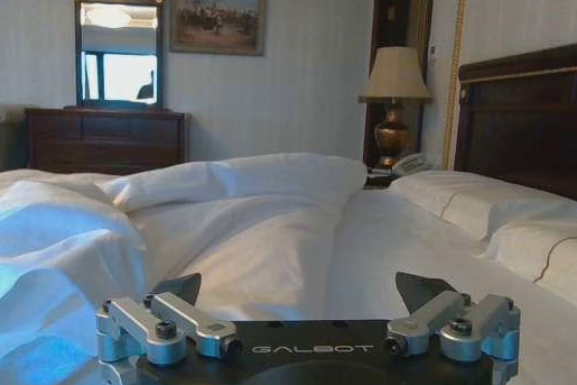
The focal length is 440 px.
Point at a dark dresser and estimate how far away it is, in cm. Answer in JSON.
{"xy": [73, 140], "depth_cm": 328.7}
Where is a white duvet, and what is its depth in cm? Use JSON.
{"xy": [6, 346], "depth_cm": 24.6}
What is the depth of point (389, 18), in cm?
366.8
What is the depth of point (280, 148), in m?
3.935
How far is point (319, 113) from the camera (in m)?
3.910
